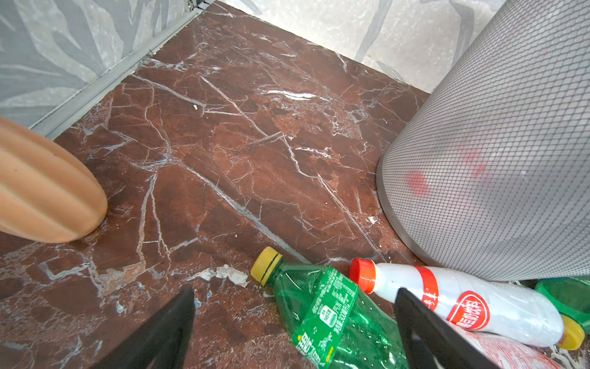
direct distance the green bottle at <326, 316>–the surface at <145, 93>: 32.9 cm
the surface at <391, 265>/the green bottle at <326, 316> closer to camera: The green bottle at <326, 316>
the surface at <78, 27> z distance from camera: 28.3 cm
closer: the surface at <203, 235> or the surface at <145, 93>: The surface at <203, 235>
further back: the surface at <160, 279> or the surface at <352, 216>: The surface at <352, 216>
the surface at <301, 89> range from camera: 36.7 cm
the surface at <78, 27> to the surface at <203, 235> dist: 32.9 cm
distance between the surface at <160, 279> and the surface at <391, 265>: 22.4 cm
